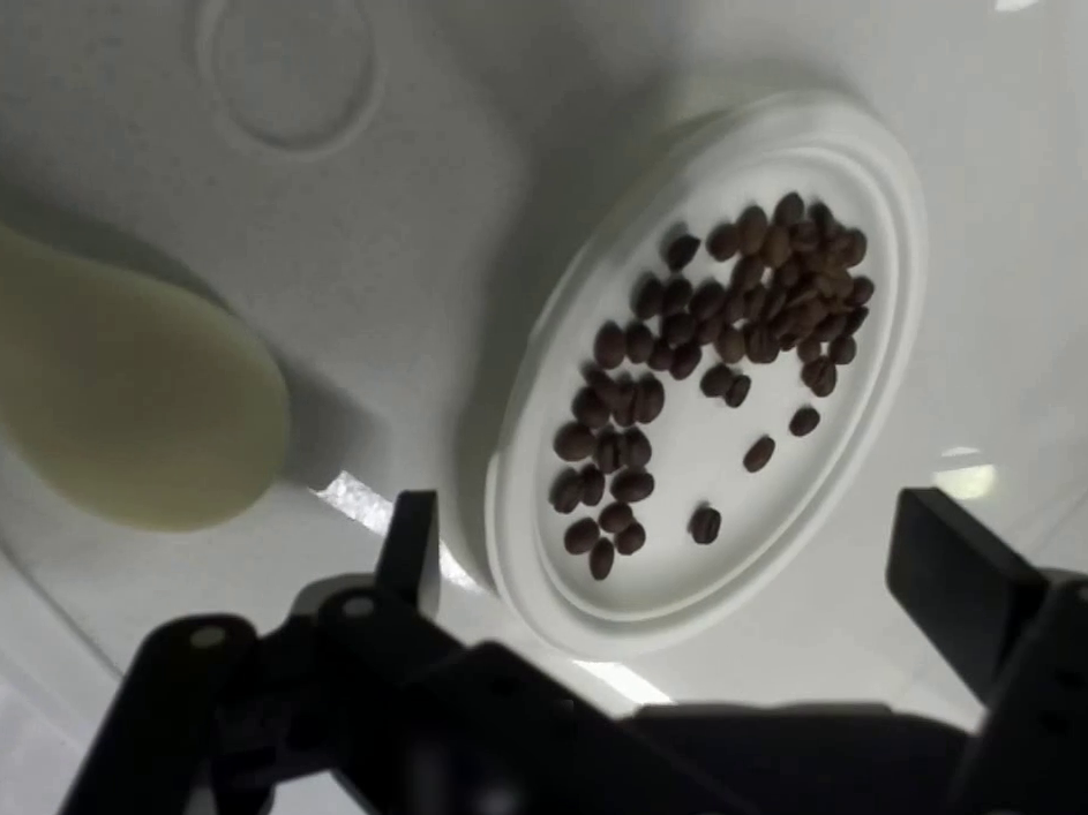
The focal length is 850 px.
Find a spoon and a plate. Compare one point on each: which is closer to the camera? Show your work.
Spoon: at (130, 382), depth ≈ 12.8 cm
Plate: at (803, 142), depth ≈ 18.5 cm
Depths: 12.8 < 18.5
Closer: spoon
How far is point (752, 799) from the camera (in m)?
0.08
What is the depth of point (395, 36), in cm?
13.6
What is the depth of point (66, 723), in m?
0.15
